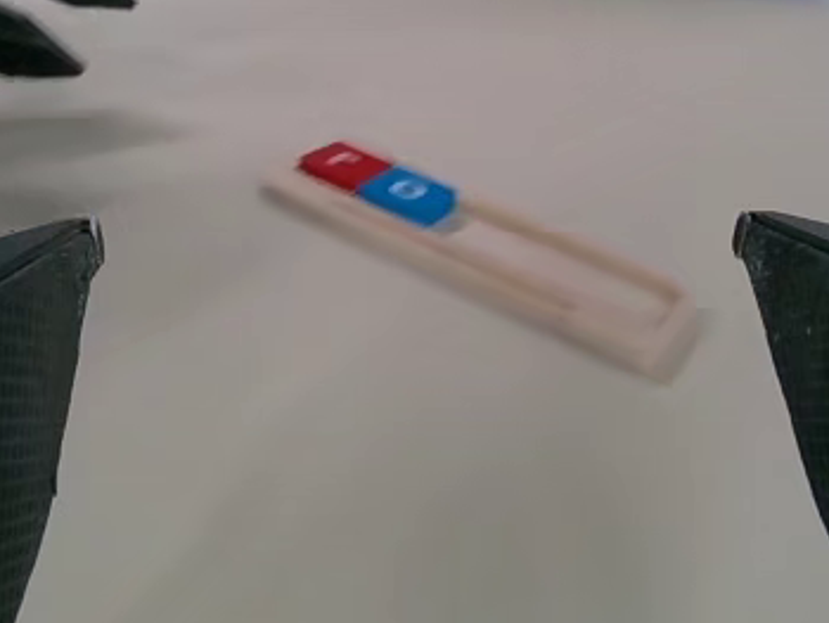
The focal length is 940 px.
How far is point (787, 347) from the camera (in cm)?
9.5
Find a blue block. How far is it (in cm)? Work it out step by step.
Location: (406, 193)
Endpoints: (376, 178), (451, 214)
Size in the image = √((451 − 376)² + (214 − 178)²) = 83 px
True size ≈ 3.3 cm
Depth = focal length × true size ÷ size in the image = 940 × 3.3 ÷ 83 = 37.4 cm
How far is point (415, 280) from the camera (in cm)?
33.3
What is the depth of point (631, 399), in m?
0.283
